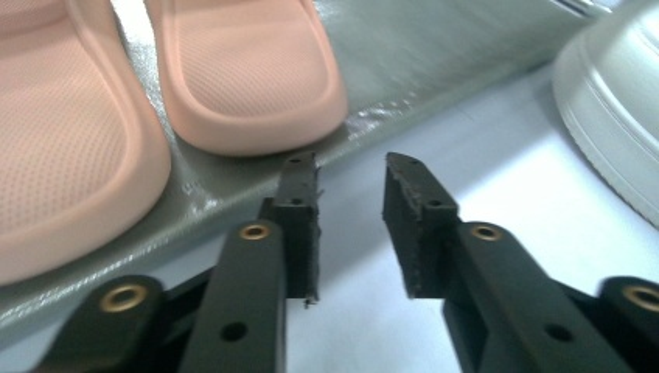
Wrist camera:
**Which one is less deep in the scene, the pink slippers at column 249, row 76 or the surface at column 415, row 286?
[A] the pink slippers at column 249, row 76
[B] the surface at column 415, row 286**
B

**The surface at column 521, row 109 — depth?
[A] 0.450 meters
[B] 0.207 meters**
B

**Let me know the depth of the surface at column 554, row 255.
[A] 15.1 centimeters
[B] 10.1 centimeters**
A

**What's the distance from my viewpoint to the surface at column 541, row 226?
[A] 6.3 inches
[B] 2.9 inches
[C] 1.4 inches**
A

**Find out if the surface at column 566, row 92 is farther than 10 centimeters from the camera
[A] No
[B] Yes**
B

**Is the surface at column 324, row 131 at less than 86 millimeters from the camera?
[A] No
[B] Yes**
A

